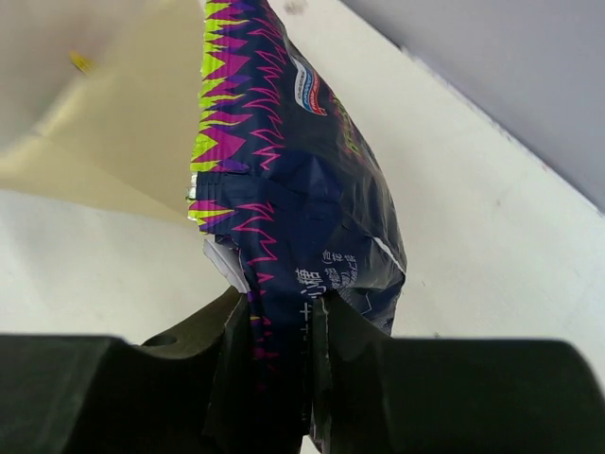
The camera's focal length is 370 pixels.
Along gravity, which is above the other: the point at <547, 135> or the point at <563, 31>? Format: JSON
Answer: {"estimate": "point at <563, 31>"}
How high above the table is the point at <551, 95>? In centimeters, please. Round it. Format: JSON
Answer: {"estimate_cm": 7}
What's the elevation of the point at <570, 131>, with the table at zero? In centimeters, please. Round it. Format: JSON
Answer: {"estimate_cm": 5}
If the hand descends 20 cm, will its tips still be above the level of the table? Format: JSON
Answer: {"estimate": true}
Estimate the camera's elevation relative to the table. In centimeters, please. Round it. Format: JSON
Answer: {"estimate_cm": 40}
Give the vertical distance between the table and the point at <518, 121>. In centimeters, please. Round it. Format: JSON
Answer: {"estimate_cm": 2}
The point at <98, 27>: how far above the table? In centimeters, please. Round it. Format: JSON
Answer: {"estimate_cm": 14}
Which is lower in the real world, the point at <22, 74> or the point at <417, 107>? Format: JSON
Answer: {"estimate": "point at <417, 107>"}
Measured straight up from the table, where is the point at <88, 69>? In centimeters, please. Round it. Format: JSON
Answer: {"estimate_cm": 11}
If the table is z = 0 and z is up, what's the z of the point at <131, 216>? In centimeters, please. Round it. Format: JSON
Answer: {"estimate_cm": 0}
